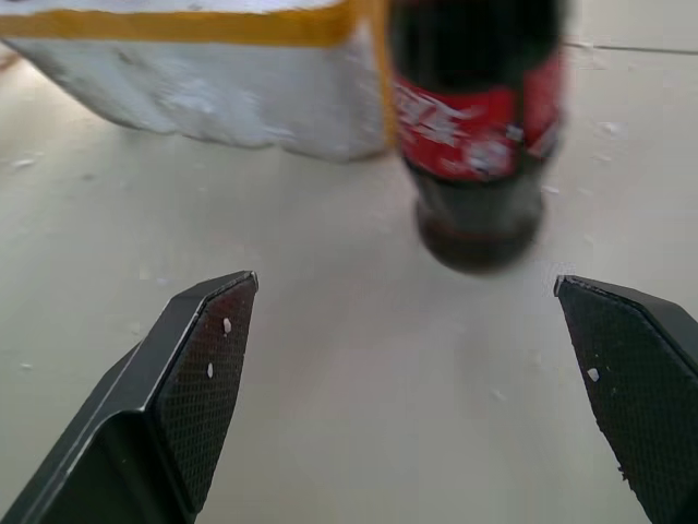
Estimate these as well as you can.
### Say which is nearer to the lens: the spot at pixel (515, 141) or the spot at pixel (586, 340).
The spot at pixel (586, 340)

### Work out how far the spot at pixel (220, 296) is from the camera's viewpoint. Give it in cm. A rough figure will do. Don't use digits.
Eight centimetres

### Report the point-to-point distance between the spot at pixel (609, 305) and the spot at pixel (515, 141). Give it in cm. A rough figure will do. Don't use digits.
Six centimetres

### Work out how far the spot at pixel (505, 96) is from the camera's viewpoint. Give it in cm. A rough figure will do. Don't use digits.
Eleven centimetres

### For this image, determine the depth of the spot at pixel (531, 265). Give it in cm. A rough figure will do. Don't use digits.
Nineteen centimetres

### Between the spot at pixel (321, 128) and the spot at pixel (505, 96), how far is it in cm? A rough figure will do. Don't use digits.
Thirteen centimetres

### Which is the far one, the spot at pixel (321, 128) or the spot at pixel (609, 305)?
The spot at pixel (321, 128)

